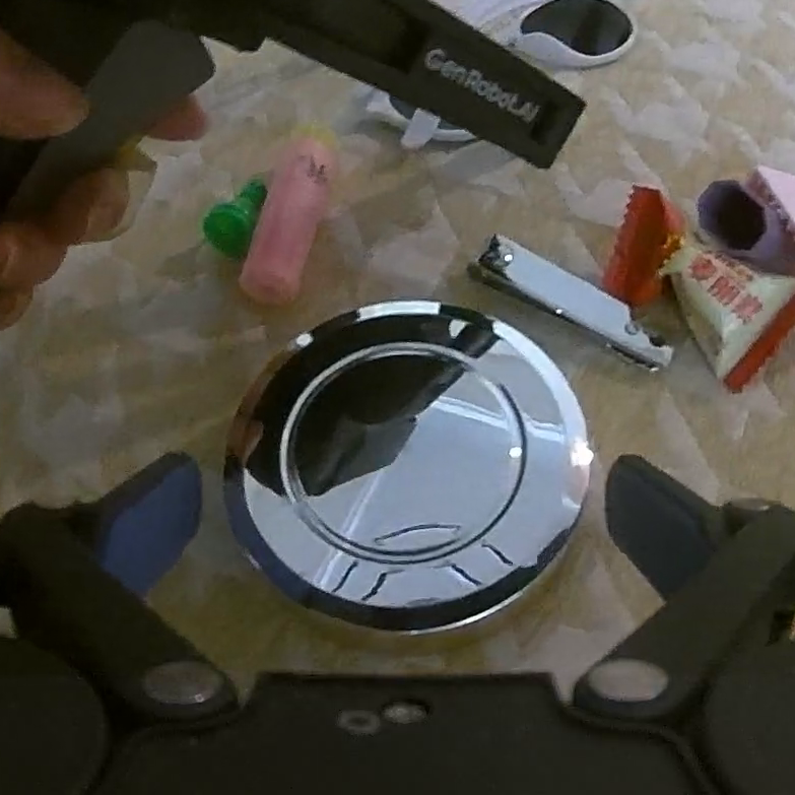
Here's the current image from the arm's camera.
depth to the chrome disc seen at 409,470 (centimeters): 14.5
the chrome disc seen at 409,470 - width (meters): 0.074
